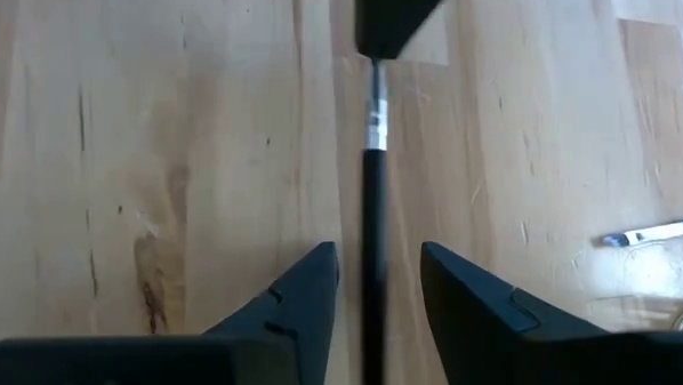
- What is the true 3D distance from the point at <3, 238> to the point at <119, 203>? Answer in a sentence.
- Measured point to point, the point at <3, 238> and the point at <119, 203> are 1.0 inches apart.
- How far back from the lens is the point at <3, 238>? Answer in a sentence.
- The distance between the lens and the point at <3, 238> is 3.4 inches.
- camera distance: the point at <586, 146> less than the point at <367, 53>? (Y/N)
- N
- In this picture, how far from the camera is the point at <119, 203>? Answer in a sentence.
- The point at <119, 203> lies at roughly 3.7 inches from the camera.
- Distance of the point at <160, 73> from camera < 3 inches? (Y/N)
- N
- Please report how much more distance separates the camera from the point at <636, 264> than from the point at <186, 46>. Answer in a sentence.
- Relative to the point at <186, 46>, the point at <636, 264> is further back by 1.2 inches.
